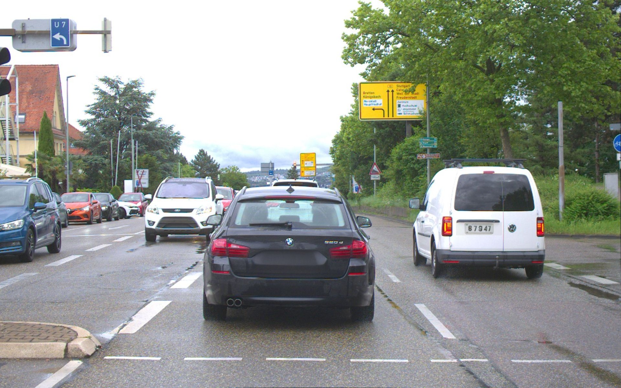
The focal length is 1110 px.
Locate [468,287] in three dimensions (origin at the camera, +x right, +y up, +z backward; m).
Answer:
(2.38, -1.44, -16.52)

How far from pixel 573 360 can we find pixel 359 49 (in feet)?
121

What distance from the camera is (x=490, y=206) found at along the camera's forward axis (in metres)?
16.7

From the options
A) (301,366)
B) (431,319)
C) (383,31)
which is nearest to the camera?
(301,366)

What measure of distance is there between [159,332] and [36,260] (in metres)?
10.9

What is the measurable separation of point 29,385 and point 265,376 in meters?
1.82

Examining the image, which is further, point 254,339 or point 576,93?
point 576,93

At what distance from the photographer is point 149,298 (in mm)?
14263

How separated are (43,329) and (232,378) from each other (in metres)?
2.62

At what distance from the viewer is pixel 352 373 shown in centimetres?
900

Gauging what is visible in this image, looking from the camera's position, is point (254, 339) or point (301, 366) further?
point (254, 339)

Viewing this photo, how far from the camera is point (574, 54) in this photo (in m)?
46.5

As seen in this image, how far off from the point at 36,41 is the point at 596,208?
58.0 ft

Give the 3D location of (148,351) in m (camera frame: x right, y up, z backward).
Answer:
(-1.44, -1.45, -9.99)

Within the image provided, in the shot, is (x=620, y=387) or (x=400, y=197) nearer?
(x=620, y=387)

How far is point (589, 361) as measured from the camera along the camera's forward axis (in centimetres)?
973

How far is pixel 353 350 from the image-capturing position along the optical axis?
10.2m

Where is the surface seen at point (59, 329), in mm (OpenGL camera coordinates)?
(-2343, -1298, -10405)

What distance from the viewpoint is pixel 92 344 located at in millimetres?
9660

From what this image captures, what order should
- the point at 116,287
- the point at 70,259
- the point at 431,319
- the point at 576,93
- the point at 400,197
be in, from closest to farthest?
the point at 431,319 → the point at 116,287 → the point at 70,259 → the point at 576,93 → the point at 400,197

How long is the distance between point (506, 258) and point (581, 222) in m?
18.9

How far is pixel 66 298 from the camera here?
14420mm

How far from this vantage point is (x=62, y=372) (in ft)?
30.0
